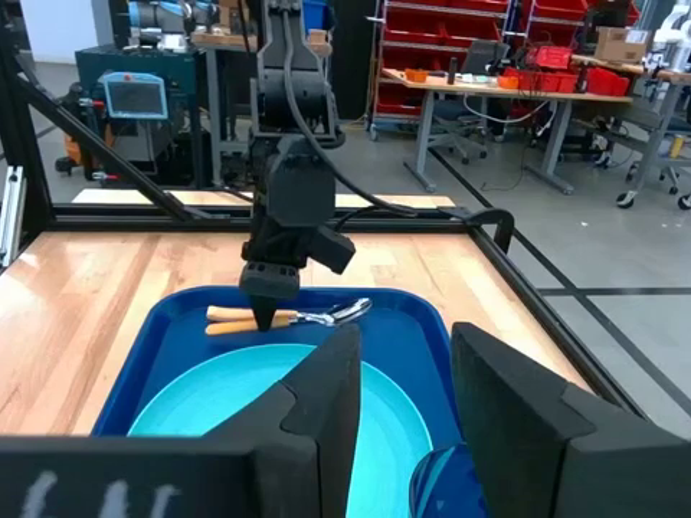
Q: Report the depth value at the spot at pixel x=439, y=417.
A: It's 17.8 in away.
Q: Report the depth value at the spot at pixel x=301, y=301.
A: It's 23.6 in away.
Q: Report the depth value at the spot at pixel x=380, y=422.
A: It's 16.9 in away.
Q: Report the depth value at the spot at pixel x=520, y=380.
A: It's 2.9 in away.
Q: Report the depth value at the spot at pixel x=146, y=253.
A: It's 27.2 in away.
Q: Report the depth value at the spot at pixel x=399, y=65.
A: It's 146.2 in away.
